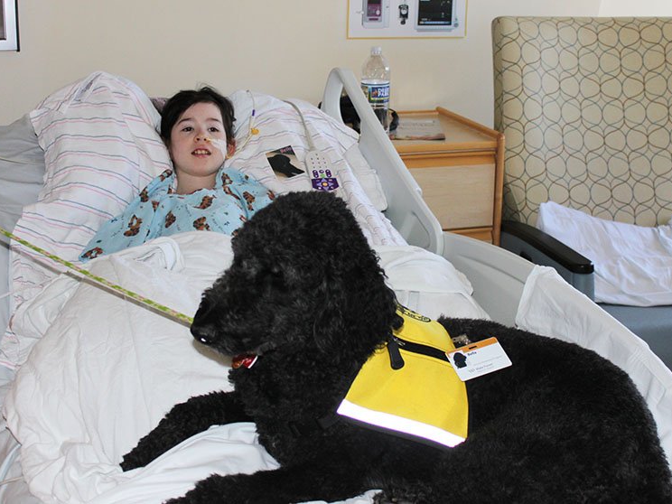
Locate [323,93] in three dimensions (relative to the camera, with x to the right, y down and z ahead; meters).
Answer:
(-0.05, -0.59, 2.97)

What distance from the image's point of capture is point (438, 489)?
4.08 feet

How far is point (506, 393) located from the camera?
1318 mm

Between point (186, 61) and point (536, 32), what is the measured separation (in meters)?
1.27

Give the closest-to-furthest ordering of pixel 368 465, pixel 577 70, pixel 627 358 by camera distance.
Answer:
pixel 368 465 < pixel 627 358 < pixel 577 70

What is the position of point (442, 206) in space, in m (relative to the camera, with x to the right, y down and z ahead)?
(0.37, -0.16, 2.81)

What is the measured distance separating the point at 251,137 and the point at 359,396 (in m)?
1.43

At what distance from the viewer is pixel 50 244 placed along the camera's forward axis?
2.08 meters

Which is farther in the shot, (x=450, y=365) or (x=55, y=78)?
(x=55, y=78)

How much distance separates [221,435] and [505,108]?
1.87m

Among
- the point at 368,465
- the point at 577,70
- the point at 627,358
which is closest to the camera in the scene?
the point at 368,465

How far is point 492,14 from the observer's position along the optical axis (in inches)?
127

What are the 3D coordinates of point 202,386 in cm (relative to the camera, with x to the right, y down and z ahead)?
(-26, 27, 160)

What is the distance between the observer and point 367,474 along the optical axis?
1.29 metres

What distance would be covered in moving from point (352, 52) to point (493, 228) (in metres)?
0.87

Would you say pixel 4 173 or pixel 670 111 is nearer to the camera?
pixel 4 173

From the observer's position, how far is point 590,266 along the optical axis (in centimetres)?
230

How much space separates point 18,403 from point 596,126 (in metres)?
2.26

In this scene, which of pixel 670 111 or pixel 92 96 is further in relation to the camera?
pixel 670 111

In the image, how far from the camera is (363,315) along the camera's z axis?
4.02 ft

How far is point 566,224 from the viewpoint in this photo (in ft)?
9.12

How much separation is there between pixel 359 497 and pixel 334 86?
66.1 inches

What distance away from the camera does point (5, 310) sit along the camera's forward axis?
1.95m
